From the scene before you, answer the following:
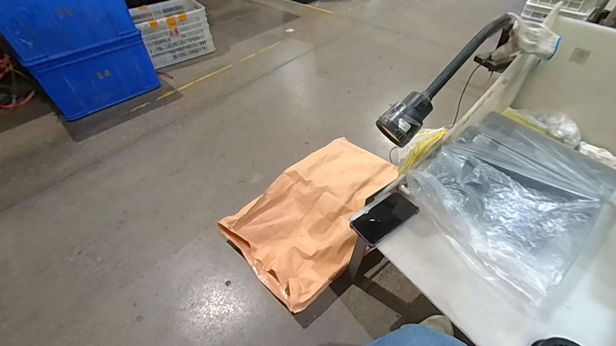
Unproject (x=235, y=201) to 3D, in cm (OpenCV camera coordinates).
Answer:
(-30.7, 12.2, 120.6)

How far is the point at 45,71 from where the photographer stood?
4.903ft

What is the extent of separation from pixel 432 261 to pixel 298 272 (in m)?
0.493

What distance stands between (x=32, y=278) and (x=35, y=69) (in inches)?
42.39

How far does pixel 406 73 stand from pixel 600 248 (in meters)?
1.456

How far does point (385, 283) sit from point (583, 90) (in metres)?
0.765

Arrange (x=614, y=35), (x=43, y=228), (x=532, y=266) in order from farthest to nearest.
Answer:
(x=43, y=228)
(x=614, y=35)
(x=532, y=266)

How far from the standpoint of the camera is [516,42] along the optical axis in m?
0.663

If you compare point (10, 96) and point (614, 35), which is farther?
point (10, 96)

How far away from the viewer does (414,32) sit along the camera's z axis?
207.2cm

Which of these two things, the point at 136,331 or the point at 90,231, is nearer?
the point at 136,331

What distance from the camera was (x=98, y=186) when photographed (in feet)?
4.252

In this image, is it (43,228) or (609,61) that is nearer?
(609,61)

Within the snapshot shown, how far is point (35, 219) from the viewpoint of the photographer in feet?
3.823

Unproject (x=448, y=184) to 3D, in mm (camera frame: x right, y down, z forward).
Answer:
(307, 25, 620)

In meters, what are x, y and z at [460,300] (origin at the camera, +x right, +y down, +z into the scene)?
(0.292, 0.243, 0.543)

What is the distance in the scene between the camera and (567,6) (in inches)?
65.26

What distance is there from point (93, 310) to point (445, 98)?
1.537 meters

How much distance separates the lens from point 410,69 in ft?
6.013

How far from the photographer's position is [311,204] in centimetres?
109.2

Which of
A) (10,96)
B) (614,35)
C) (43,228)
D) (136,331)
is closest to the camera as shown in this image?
(614,35)

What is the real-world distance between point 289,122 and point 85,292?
110.7cm

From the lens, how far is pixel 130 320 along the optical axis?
889 mm
